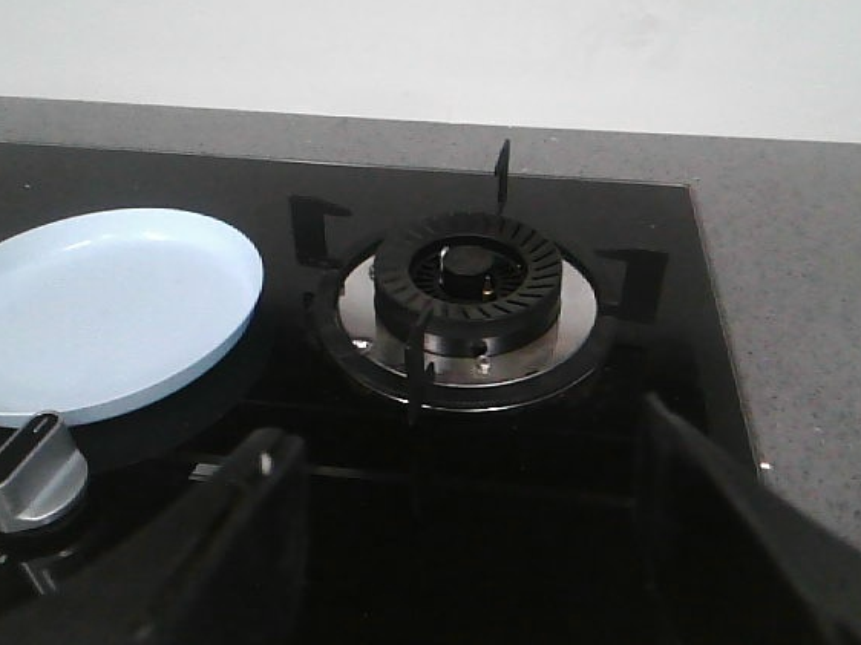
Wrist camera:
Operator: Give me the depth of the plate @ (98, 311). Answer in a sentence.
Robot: The picture puts the plate at a depth of 43.8 centimetres.
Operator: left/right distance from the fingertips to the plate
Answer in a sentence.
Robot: The lateral move that lines the hand up with the plate is 21.0 centimetres to the left.
